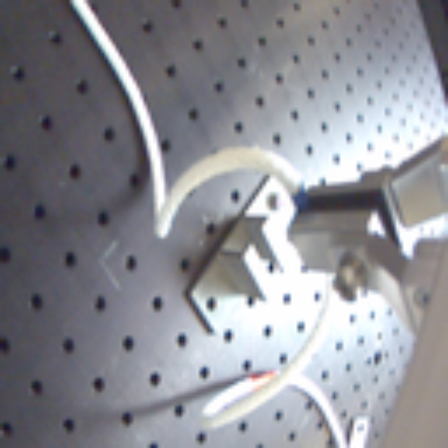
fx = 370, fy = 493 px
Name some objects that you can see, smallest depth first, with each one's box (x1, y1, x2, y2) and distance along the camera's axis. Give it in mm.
1. metal bracket: [189, 178, 326, 332], 217 mm
2. white cable: [290, 374, 350, 448], 270 mm

